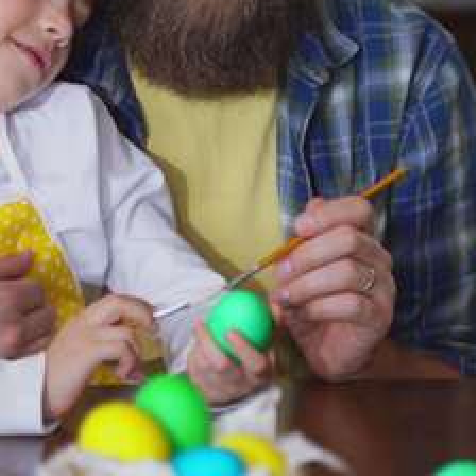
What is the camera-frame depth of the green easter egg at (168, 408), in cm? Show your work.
Edge pixels: (152, 375), (207, 445)
Real size across the line of sight ≈ 5.7 cm
Size in pixels = √((207 - 152)² + (445 - 375)²) = 89 px
Focal length ≈ 2560 px
Depth = focal length · real size / size in pixels = 2560 · 5.7 / 89 = 164.0 cm
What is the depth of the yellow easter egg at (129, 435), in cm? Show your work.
Edge pixels: (78, 429), (171, 450)
Real size across the line of sight ≈ 6.0 cm
Size in pixels = √((171 - 78)² + (450 - 429)²) = 95 px
Depth = focal length · real size / size in pixels = 2560 · 6.0 / 95 = 161.7 cm
